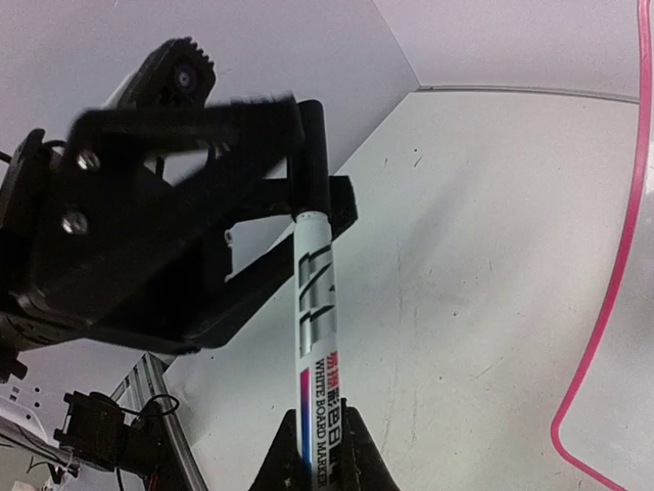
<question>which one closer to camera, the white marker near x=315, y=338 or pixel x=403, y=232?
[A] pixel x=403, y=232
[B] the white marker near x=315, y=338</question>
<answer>[B] the white marker near x=315, y=338</answer>
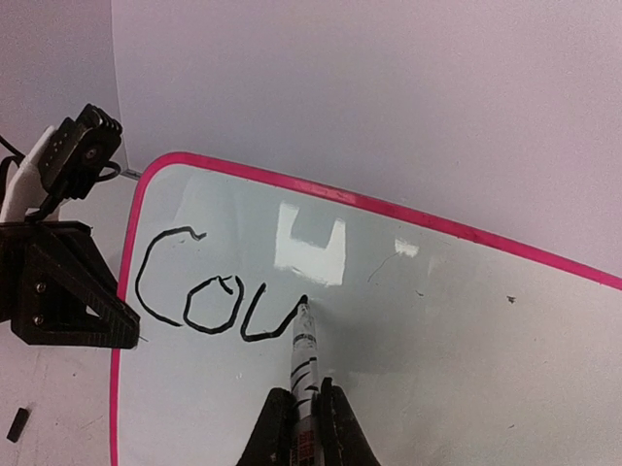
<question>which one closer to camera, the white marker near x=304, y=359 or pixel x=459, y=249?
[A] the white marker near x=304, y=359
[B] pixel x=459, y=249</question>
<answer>[A] the white marker near x=304, y=359</answer>
